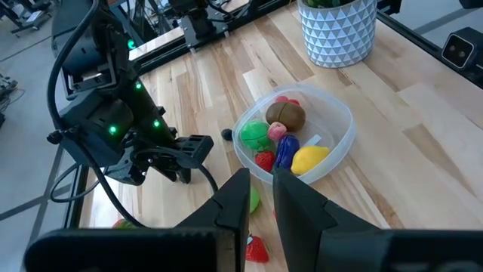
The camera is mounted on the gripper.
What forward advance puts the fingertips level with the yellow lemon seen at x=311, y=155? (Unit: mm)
About 206 mm.
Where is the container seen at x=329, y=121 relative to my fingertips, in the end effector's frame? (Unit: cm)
Go 13.5 cm right, 5.9 cm down and 30.5 cm forward.
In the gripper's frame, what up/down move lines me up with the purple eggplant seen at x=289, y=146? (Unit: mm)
Move 80 mm down.
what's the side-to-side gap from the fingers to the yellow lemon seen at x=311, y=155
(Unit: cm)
Estimate: 8.1 cm right.
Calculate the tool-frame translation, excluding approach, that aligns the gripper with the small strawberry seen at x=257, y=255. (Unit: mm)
Go 8 mm right and 194 mm down.
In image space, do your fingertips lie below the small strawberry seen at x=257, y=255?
No.
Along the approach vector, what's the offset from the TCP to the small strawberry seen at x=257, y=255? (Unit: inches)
Around 5.8 in to go.
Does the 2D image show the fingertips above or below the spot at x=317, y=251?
The fingertips appear above the spot at x=317, y=251 in the 2D image.
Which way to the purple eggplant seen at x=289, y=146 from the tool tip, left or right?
Hmm, right.
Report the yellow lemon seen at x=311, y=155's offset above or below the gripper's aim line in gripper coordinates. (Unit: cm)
It's 7.8 cm down in the gripper's frame.
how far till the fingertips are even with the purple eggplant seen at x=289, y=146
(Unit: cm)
24.3 cm more.
